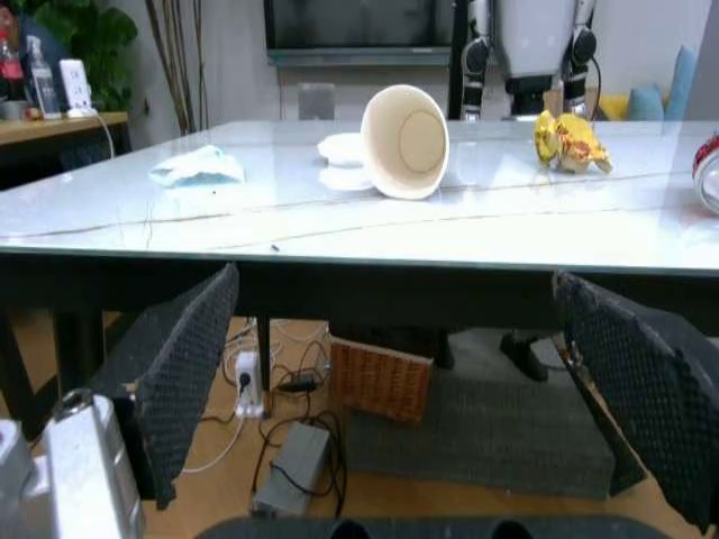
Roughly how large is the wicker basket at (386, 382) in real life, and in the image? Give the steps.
True span ≈ 28.4 cm
Edges: (332, 370), (426, 392)
Span in the image = √((426 - 332)² + (392 - 370)²) = 97 px
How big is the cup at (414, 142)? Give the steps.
True span ≈ 8.6 cm
Edges: (363, 142), (448, 142)
Span in the image = 448 - 363 = 85 px
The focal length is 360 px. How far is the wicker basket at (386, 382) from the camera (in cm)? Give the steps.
Distance from the camera = focal length · true span / span in the image = 360 · 28.4 / 97 = 105.4 cm
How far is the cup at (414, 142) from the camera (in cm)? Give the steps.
Distance from the camera = focal length · true span / span in the image = 360 · 8.6 / 85 = 36.4 cm
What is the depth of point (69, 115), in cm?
140.6
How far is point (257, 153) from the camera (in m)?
0.583
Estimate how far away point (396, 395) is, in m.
1.092
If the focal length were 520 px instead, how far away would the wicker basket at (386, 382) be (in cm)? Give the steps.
Distance from the camera = focal length · true span / span in the image = 520 · 28.4 / 97 = 152.2 cm
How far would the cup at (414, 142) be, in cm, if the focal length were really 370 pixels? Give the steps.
Distance from the camera = focal length · true span / span in the image = 370 · 8.6 / 85 = 37.4 cm
